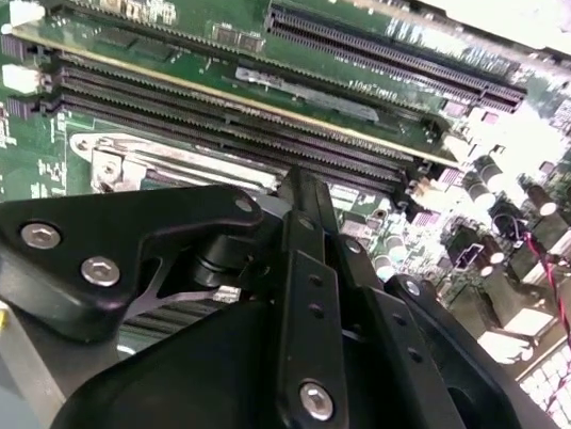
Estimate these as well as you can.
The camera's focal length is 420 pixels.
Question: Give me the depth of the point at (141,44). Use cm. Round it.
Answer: 13 cm

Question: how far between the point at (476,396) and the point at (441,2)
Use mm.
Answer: 84 mm

